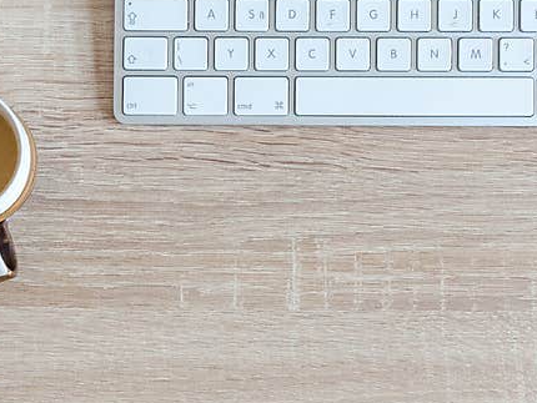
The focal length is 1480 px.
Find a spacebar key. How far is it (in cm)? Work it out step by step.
Location: (415, 96)
Edge pixels: (295, 96), (532, 99)
Size in the image = √((532 - 295)² + (99 - 96)²) = 237 px
Actual size ≈ 11.1 cm
Distance from the camera = focal length × actual size / size in the image = 1480 × 11.1 / 237 = 69.3 cm
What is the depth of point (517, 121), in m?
0.692
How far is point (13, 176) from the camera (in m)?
0.666
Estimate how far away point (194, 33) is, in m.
0.694
